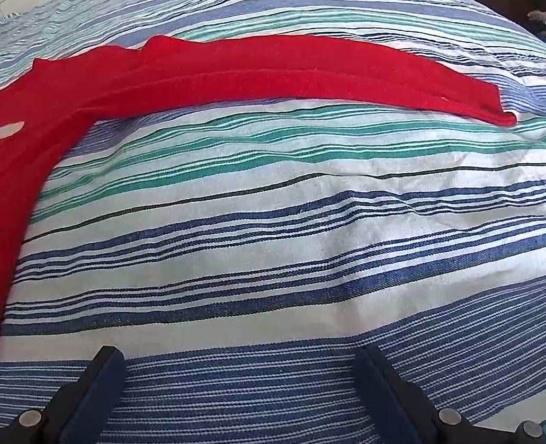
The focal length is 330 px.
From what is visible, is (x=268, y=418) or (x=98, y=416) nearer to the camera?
(x=98, y=416)

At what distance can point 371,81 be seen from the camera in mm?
220

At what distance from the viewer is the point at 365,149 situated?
0.593 feet

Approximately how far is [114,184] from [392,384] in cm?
17.3

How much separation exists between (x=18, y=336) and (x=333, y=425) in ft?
0.494

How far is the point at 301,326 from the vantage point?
12.2 cm

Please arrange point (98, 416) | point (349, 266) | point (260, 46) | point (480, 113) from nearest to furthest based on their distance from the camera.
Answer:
point (98, 416) → point (349, 266) → point (480, 113) → point (260, 46)

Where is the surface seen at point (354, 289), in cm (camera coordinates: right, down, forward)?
(3.4, 2.7, 12.9)

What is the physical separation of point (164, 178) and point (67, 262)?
70 millimetres

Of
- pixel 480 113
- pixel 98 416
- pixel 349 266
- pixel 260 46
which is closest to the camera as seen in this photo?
pixel 98 416

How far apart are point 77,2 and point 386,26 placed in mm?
1000

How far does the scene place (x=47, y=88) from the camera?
11.23 inches

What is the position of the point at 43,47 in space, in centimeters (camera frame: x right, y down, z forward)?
(-41.6, -35.5, 44.1)

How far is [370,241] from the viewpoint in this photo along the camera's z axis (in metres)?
0.142

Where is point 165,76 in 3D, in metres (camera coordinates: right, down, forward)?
(-0.080, -0.117, 0.228)

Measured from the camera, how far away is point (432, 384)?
0.333ft

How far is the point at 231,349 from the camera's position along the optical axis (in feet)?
0.381

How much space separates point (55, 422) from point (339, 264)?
0.120 m

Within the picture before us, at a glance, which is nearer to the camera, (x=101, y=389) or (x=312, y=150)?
(x=101, y=389)

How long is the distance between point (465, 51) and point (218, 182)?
31.8 centimetres

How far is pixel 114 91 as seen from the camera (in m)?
0.224

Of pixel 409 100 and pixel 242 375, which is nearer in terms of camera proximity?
pixel 242 375

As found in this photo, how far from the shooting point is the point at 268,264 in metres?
0.139
